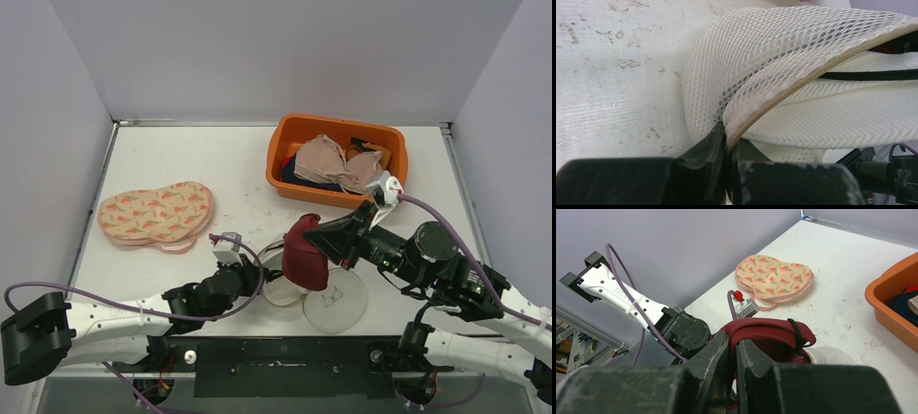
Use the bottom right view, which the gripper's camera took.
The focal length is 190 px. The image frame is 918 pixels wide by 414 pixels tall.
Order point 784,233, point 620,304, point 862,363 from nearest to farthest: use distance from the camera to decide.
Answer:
point 620,304
point 862,363
point 784,233

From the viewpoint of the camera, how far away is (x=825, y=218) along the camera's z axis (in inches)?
32.30

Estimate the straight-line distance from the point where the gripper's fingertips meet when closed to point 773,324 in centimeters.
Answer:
3.4

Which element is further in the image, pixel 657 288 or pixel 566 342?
pixel 566 342

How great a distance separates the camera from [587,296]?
1.368 feet

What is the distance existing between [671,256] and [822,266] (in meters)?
0.563

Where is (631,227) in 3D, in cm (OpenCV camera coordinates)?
(-33.6, -27.2, 59.5)

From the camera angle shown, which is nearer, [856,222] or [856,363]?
[856,363]

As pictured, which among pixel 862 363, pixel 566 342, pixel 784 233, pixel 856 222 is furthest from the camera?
pixel 566 342

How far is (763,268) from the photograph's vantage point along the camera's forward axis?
0.741 metres

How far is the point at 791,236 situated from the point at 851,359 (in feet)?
1.971

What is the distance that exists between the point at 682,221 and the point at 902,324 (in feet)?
2.280

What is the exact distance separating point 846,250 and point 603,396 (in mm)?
801

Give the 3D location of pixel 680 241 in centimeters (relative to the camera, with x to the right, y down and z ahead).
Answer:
(-21.0, -26.2, 69.6)

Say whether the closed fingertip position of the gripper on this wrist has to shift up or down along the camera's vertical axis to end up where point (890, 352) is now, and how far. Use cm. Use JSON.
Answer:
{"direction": "down", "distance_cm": 7.7}

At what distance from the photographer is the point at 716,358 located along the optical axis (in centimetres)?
8.7

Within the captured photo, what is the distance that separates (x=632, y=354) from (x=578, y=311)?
245 millimetres

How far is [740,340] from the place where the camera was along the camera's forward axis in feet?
0.424

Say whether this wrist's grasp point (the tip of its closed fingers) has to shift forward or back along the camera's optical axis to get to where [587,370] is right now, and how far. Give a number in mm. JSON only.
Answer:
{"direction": "back", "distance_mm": 117}

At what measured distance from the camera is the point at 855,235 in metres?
0.695

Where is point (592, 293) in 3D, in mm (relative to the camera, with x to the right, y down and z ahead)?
(-307, -38, 394)

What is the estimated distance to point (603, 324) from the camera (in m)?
0.710

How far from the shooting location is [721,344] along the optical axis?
0.108 metres

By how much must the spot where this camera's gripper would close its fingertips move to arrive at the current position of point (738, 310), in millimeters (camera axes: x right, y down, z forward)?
(8, -20, 205)

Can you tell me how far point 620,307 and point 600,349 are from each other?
0.629 meters

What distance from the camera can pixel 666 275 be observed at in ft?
2.419
